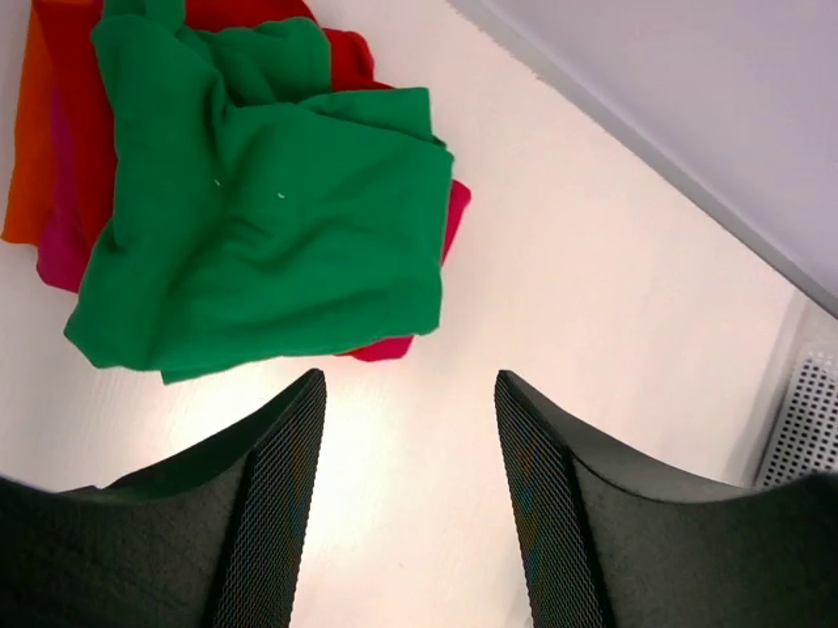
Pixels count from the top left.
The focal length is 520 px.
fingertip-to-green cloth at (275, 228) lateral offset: Left 7 cm
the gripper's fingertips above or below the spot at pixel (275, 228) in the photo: Below
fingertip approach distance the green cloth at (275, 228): 14 cm
